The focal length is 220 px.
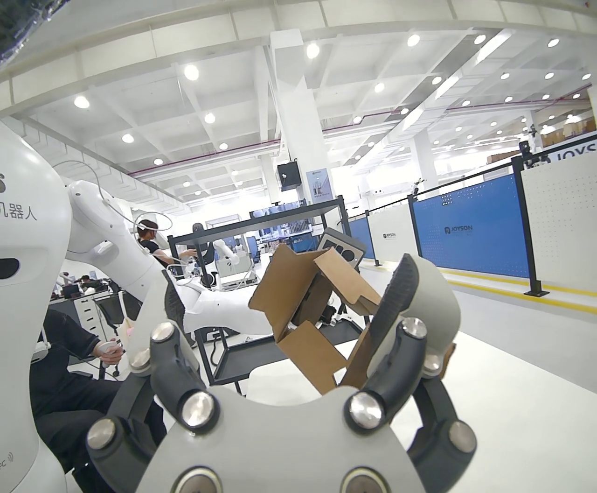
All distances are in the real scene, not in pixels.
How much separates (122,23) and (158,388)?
4695mm

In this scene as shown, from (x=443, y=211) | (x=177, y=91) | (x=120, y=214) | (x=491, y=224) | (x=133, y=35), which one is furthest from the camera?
(x=177, y=91)

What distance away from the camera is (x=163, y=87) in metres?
3.57

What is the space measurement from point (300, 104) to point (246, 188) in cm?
294.6

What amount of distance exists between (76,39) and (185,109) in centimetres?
172.6

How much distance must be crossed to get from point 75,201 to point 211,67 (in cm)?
426.1

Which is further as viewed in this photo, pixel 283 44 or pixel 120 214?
pixel 283 44

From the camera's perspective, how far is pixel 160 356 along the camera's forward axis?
7.1 centimetres

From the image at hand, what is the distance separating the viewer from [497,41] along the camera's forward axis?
3424mm

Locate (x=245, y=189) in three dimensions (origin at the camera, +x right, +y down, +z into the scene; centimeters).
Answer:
(-123.5, -153.4, 613.6)

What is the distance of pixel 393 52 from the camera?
378.0cm

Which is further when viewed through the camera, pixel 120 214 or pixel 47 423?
pixel 47 423

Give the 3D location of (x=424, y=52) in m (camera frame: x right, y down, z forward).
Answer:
(2.515, -3.640, 3.897)

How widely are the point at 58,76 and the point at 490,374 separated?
196.43 inches

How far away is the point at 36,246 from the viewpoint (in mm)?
226

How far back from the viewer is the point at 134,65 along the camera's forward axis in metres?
2.90

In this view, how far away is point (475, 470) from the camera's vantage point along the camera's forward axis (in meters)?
0.27

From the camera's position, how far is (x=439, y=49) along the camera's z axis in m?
3.83

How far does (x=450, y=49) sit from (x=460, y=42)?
0.884ft

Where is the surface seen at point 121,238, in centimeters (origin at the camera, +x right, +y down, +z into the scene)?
(-30.6, -1.6, 40.9)

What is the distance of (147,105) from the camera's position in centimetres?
385.1

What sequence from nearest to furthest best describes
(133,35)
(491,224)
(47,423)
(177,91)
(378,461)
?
(378,461), (47,423), (491,224), (133,35), (177,91)

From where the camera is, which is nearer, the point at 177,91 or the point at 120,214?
the point at 120,214
